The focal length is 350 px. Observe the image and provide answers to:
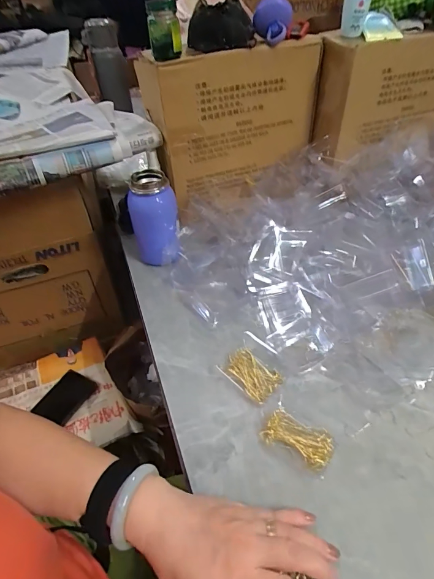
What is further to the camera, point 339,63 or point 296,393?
point 339,63

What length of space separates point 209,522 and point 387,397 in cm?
24.9

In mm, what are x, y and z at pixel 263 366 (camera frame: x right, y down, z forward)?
(59, 96, 438)

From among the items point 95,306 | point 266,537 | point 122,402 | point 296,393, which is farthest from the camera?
point 95,306

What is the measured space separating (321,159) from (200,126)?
225 mm

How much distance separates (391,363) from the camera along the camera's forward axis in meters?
0.439

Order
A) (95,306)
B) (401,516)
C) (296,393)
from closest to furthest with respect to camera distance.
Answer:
(401,516) → (296,393) → (95,306)

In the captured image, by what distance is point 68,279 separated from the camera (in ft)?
2.467

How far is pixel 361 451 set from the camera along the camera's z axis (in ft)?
1.212

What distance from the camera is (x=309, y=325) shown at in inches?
18.85

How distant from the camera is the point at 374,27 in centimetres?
57.2

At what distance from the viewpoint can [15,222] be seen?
64.2 cm

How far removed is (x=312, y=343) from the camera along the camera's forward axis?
46.4 cm

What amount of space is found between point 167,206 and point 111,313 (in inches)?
16.77

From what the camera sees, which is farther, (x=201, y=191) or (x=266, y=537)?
(x=201, y=191)

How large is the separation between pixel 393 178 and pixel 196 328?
0.425m

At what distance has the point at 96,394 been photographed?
2.383ft

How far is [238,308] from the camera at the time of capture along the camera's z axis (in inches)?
20.34

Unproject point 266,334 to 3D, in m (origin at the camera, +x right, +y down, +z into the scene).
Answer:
(0.067, 0.062, 0.477)

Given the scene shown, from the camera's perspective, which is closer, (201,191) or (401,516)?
(401,516)

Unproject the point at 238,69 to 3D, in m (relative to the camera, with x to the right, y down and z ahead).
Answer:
(0.033, -0.335, 0.533)

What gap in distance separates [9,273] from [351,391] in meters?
0.655

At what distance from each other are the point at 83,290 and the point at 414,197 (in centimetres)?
68.4
